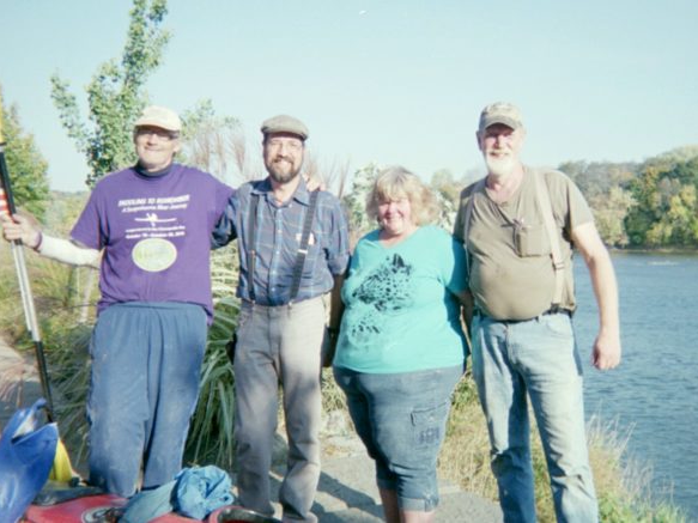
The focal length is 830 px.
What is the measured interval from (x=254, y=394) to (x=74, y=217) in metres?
8.99

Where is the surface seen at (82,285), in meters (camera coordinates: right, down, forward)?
(-2.95, 0.27, 9.28)

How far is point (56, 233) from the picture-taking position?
36.2 feet

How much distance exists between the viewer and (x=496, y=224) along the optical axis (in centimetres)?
347

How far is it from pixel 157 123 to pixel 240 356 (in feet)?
3.65

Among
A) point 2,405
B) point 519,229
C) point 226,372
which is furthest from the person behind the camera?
point 2,405

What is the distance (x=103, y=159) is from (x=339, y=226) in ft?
19.3

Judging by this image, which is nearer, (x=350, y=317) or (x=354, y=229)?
(x=350, y=317)

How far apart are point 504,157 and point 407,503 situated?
4.92 feet

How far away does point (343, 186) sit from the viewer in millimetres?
8784

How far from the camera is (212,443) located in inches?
218

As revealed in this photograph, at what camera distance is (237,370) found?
3845mm

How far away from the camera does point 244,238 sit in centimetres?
380

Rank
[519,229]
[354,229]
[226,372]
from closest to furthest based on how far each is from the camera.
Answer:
1. [519,229]
2. [226,372]
3. [354,229]

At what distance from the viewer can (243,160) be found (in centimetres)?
876

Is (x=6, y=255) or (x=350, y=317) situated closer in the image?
(x=350, y=317)

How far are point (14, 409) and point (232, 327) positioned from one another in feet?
6.41

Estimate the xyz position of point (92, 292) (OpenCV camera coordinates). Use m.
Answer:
(-2.63, 0.32, 8.61)

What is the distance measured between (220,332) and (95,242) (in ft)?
7.09

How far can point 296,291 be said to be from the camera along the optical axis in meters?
3.72

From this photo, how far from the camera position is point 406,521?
3399 millimetres

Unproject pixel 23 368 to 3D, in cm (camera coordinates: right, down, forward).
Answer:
(-254, 83, 656)

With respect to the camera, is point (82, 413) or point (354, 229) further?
point (354, 229)
